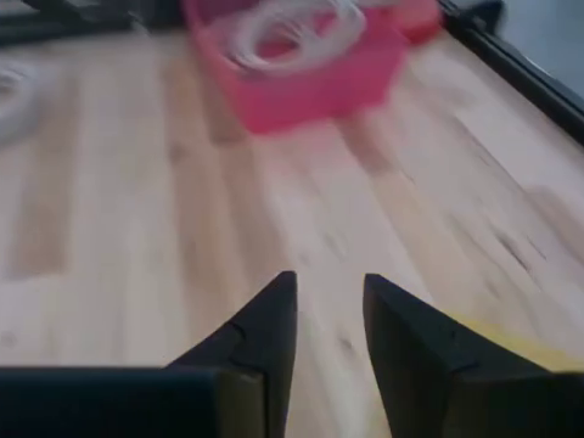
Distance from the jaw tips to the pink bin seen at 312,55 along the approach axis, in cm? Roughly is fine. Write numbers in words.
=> Thirty-three centimetres
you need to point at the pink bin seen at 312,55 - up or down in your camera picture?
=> Up
